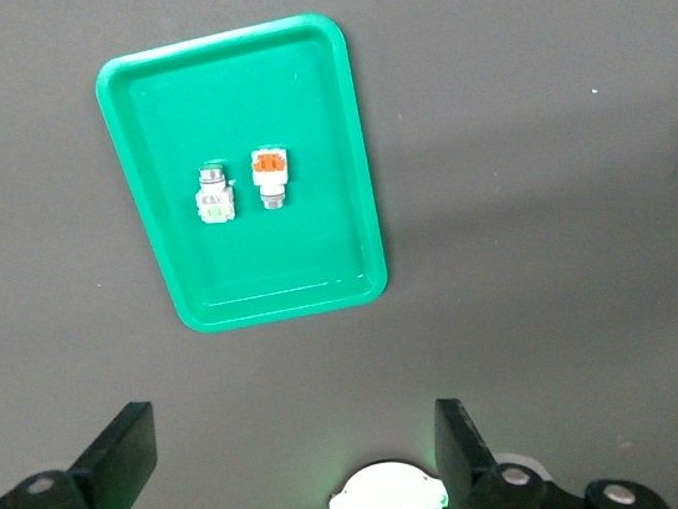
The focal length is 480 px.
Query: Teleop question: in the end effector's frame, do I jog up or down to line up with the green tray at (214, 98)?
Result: Up
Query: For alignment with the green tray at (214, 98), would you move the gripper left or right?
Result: Left
